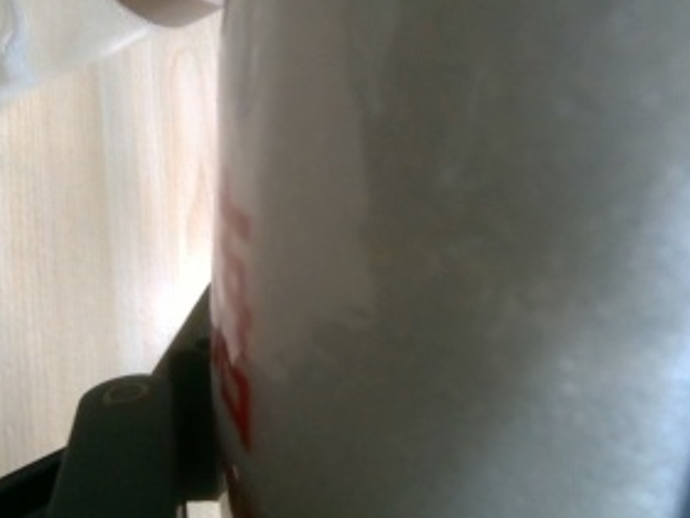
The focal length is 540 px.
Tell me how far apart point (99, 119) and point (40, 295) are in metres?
0.08

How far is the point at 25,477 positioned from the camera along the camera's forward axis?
0.07m

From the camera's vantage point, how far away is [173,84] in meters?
0.27

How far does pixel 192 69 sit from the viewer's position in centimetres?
29.4

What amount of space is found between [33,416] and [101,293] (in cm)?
5.2

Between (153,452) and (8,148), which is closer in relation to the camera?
(153,452)

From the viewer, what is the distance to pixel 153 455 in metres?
0.07

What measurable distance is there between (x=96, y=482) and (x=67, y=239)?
0.15 meters

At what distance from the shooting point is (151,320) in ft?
0.73

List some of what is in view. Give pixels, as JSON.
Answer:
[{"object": "bag", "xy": [507, 263]}]

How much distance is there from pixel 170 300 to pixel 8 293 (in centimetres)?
7.7

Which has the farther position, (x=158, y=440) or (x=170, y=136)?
(x=170, y=136)

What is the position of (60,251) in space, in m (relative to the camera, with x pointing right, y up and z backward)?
(-0.101, 0.003, -0.187)

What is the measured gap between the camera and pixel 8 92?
0.588ft

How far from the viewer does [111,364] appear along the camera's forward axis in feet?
0.65

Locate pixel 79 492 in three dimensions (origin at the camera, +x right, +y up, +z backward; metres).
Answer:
(-0.030, -0.027, -0.060)

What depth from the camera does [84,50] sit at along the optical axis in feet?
0.61
